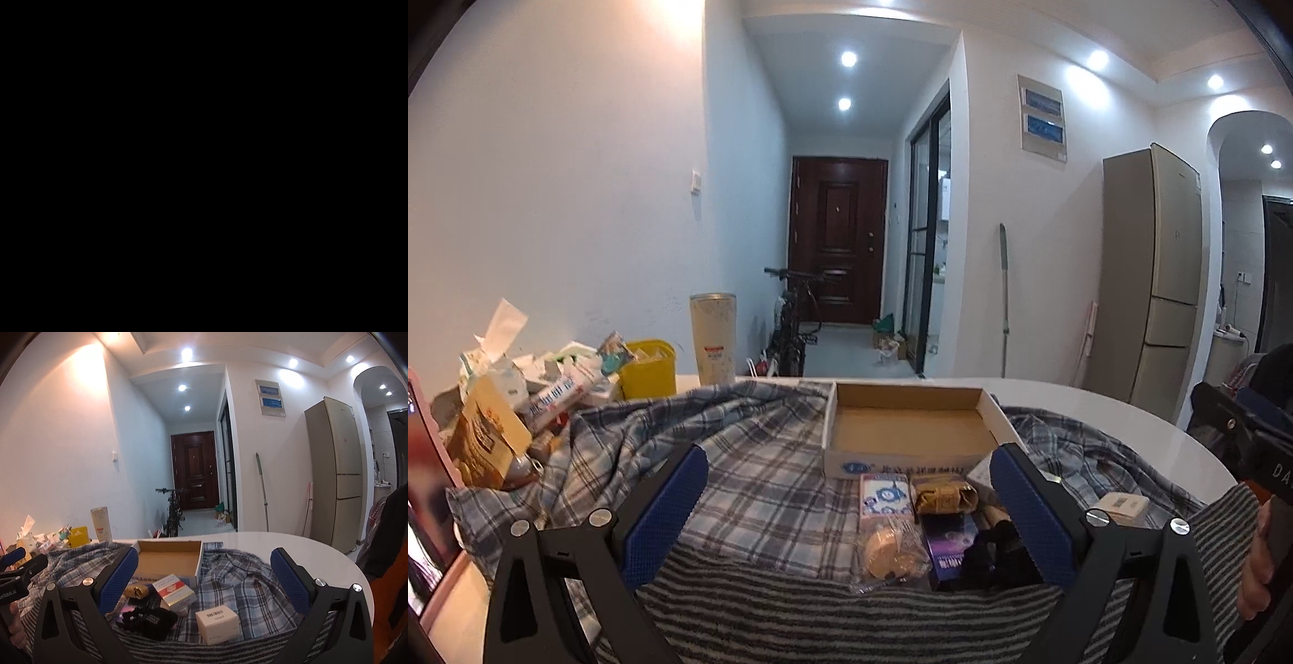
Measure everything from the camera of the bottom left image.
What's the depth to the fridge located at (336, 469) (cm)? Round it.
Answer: approximately 113 centimetres
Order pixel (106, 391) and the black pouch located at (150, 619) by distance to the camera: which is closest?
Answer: the black pouch located at (150, 619)
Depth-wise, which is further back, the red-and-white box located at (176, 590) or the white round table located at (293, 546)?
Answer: the white round table
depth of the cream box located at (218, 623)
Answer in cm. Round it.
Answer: approximately 17 centimetres
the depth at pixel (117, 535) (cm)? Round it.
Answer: approximately 133 centimetres
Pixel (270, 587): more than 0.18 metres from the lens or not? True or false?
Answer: true
